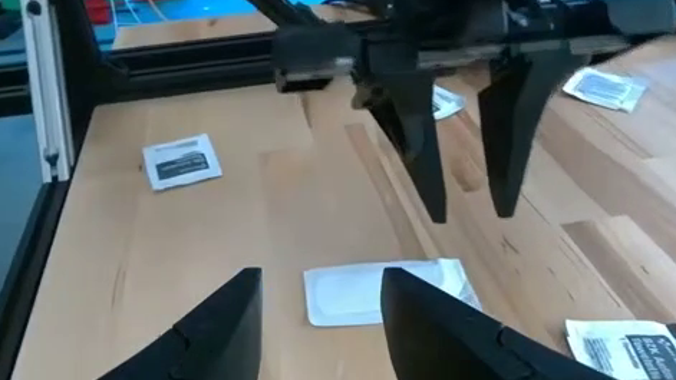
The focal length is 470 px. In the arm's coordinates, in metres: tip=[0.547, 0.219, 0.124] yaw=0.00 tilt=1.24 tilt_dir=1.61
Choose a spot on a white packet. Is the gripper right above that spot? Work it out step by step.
White packet: pixel (637, 350)
Spot straight below the gripper: below the picture
Gap right in the picture ≈ 0.141 m
Gap up in the picture ≈ 0.051 m
Picture right, in the arm's axes = (cos(yaw), sin(yaw)) = (cos(0.00), sin(0.00)) = (1.000, 0.000)
Picture up, in the arm's axes = (-sin(yaw), cos(yaw)) = (0.000, 1.000)
Move = gap right × picture right + gap up × picture up = 0.141 × (1.000, 0.000) + 0.051 × (0.000, 1.000) = (0.141, 0.051) m
Goal = tip + move = (0.547, 0.219) + (0.141, 0.051) = (0.688, 0.270) m
Length of the move = √(0.141² + 0.051²) = 0.150 m
Lined up (within 0.02 m)? 0.150 ≥ 0.02, so no
